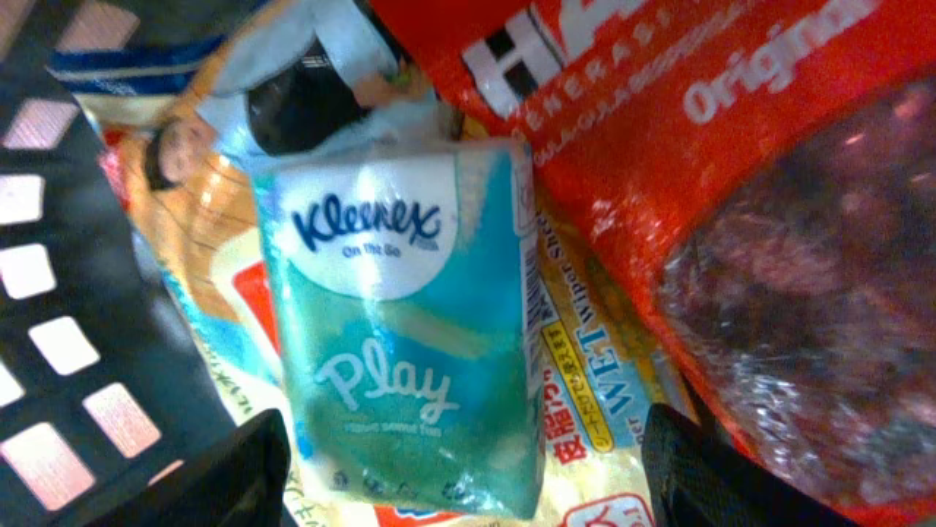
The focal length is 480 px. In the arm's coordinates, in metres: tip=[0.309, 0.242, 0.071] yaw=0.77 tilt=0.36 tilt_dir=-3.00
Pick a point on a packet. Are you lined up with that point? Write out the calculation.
Packet: at (398, 224)
Going straight down, the gripper lands at: (464, 432)
Error right in the image ≈ -0.009 m
Error up in the image ≈ 0.042 m
Image right, in the arm's axes = (cos(yaw), sin(yaw)) = (cos(0.77), sin(0.77)) = (0.718, 0.696)
Image up, in the arm's axes = (-sin(yaw), cos(yaw)) = (-0.696, 0.718)
Move = error right × image right + error up × image up = -0.009 × (0.718, 0.696) + 0.042 × (-0.696, 0.718) = (-0.036, 0.024) m
New position = tip + move = (0.309, 0.242) + (-0.036, 0.024) = (0.273, 0.266) m
Distance to move = √((-0.036)² + 0.024²) = 0.043 m
Lined up (within 0.02 m)? 0.043 ≥ 0.02, so no
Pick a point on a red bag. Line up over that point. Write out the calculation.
Red bag: at (723, 119)
Going straight down, the gripper lands at: (464, 432)
Error right in the image ≈ 0.043 m
Error up in the image ≈ 0.061 m
Image right, in the arm's axes = (cos(yaw), sin(yaw)) = (cos(0.77), sin(0.77)) = (0.718, 0.696)
Image up, in the arm's axes = (-sin(yaw), cos(yaw)) = (-0.696, 0.718)
Move = error right × image right + error up × image up = 0.043 × (0.718, 0.696) + 0.061 × (-0.696, 0.718) = (-0.012, 0.074) m
New position = tip + move = (0.309, 0.242) + (-0.012, 0.074) = (0.297, 0.316) m
Distance to move = √((-0.012)² + 0.074²) = 0.075 m
Already lined up (within 0.02 m)? 0.075 ≥ 0.02, so no
